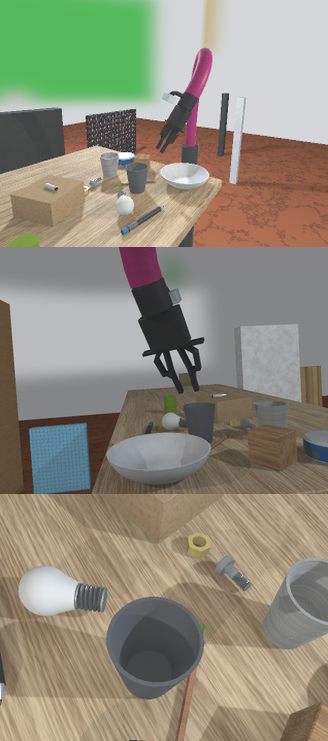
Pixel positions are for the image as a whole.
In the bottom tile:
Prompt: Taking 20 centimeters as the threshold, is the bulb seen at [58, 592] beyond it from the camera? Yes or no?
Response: Yes.

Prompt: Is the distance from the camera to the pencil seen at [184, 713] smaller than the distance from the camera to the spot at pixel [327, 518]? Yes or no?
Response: Yes.

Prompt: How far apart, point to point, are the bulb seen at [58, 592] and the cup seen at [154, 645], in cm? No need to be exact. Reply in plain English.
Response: The Euclidean distance from the bulb seen at [58, 592] to the cup seen at [154, 645] measures 10 centimeters.

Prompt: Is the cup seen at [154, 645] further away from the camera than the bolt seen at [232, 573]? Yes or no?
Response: No.

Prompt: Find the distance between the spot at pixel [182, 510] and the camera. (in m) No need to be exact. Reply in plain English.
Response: Seen from the camera, the spot at pixel [182, 510] lies at a depth of 0.36 meters.

